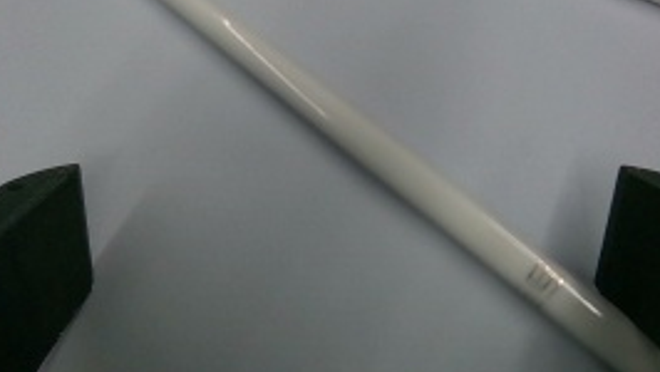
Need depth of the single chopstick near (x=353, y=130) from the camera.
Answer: 11.0 cm.
